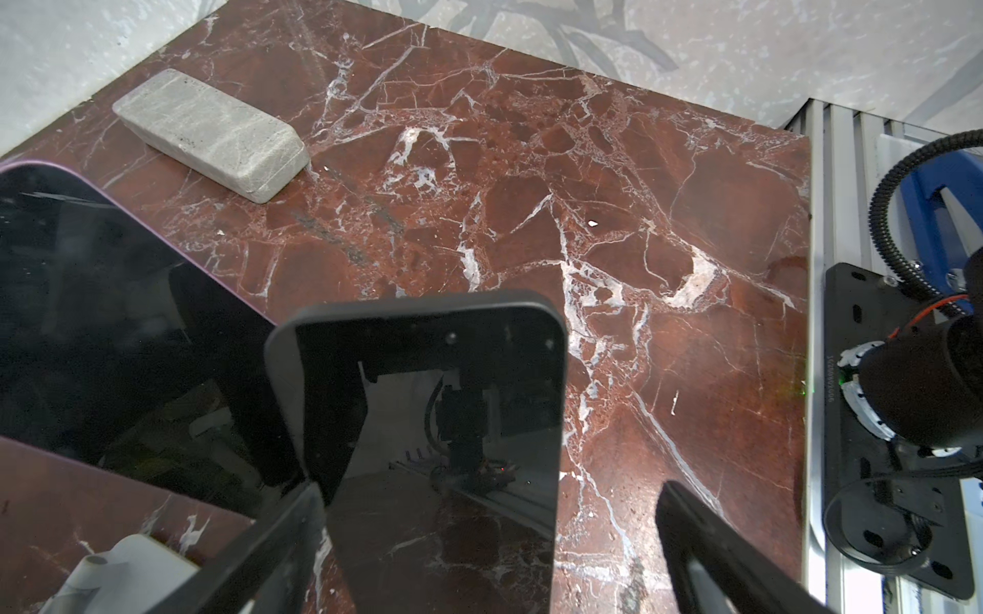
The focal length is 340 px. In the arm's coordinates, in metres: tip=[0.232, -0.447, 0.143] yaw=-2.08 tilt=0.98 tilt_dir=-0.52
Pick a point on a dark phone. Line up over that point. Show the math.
Dark phone: at (425, 425)
Spot straight below the gripper: (489, 500)
Offset right in the image ≈ -0.016 m
Offset up in the image ≈ 0.015 m
Image right, in the arm's axes = (cos(yaw), sin(yaw)) = (cos(-2.08), sin(-2.08)) = (-0.487, -0.873)
Image up, in the arm's axes = (-sin(yaw), cos(yaw)) = (0.873, -0.487)
Move = offset right × image right + offset up × image up = -0.016 × (-0.487, -0.873) + 0.015 × (0.873, -0.487) = (0.021, 0.007) m
Goal = tip + move = (0.232, -0.447) + (0.021, 0.007) = (0.253, -0.440) m
Length of the move = √(0.021² + 0.007²) = 0.022 m
Lined up before the move (within 0.02 m)? 0.022 ≥ 0.02, so no
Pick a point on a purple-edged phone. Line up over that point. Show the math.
Purple-edged phone: at (106, 329)
Spot straight below the gripper: (489, 500)
Offset right in the image ≈ -0.131 m
Offset up in the image ≈ 0.048 m
Image right, in the arm's axes = (cos(yaw), sin(yaw)) = (cos(-2.08), sin(-2.08)) = (-0.487, -0.873)
Image up, in the arm's axes = (-sin(yaw), cos(yaw)) = (0.873, -0.487)
Move = offset right × image right + offset up × image up = -0.131 × (-0.487, -0.873) + 0.048 × (0.873, -0.487) = (0.106, 0.091) m
Goal = tip + move = (0.232, -0.447) + (0.106, 0.091) = (0.338, -0.356) m
Length of the move = √(0.106² + 0.091²) = 0.140 m
Lined up before the move (within 0.02 m)? 0.140 ≥ 0.02, so no
